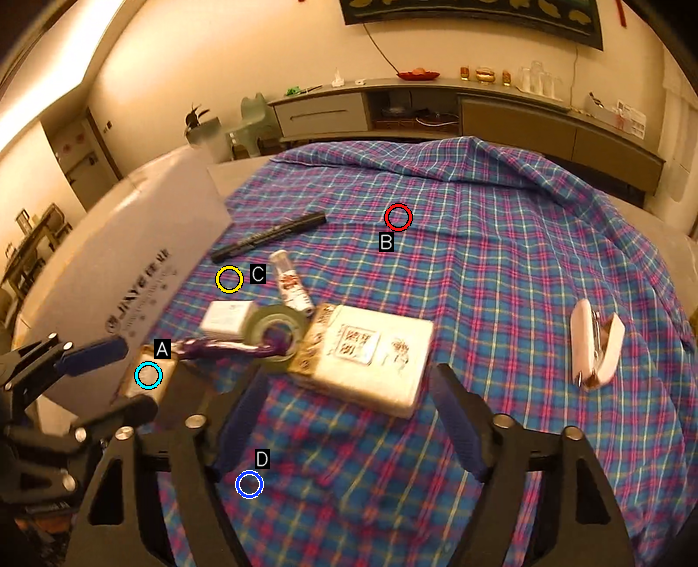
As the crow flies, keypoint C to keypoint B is 18 cm.
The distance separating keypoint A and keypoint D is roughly 9 cm.
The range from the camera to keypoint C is 25 cm.
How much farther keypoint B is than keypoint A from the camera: 12 cm.
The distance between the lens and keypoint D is 12 cm.
